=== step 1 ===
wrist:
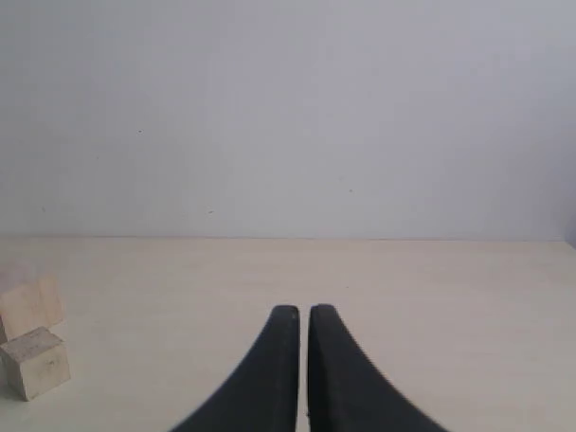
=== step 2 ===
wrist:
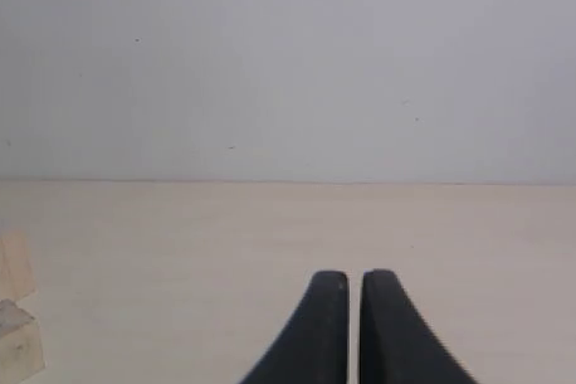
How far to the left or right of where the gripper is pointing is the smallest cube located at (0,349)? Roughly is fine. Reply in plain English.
Best guess: 22 cm to the left.
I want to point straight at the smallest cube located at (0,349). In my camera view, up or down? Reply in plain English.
In the picture, down.
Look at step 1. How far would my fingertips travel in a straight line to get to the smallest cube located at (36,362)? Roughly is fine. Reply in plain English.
The smallest cube located at (36,362) is 37 cm away.
